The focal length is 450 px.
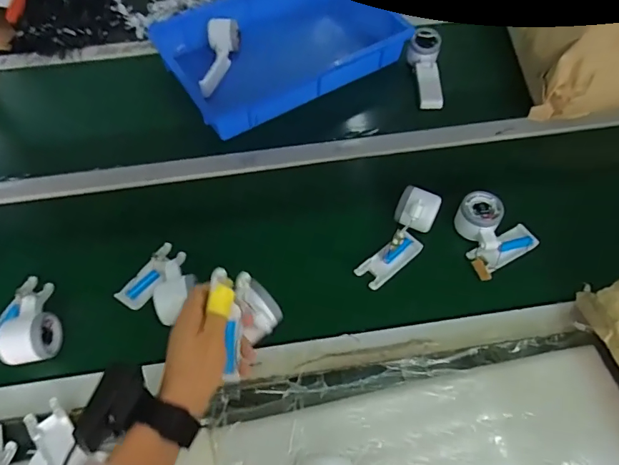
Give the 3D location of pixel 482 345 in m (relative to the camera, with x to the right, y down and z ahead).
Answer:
(0.224, 0.146, 0.579)

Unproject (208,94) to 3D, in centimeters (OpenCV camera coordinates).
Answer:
(-18.4, -25.1, 81.1)

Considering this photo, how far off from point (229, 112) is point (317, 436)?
1.813ft

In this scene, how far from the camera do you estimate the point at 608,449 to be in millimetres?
510

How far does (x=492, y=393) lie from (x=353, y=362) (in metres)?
0.173

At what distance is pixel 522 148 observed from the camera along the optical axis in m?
1.052

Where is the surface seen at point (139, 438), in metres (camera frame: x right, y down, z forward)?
(-0.132, 0.159, 0.345)

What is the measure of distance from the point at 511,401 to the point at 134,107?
2.734 ft

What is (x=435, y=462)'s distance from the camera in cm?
50.9

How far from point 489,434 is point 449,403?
55 mm

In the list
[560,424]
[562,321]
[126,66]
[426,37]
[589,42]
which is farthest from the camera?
[126,66]

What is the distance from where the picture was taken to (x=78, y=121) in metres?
0.912

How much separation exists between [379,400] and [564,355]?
24.5cm

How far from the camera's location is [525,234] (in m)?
0.658

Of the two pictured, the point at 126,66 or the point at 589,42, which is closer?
the point at 589,42

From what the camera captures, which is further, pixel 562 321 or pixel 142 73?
pixel 142 73

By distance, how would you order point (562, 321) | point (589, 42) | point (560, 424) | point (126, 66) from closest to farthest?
point (560, 424)
point (562, 321)
point (589, 42)
point (126, 66)

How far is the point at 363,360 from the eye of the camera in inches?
22.62

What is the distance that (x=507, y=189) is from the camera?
41.38 inches

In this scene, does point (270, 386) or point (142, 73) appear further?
point (142, 73)

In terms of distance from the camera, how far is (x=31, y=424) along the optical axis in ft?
1.708

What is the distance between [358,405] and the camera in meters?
0.548

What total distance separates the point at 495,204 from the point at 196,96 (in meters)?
0.536
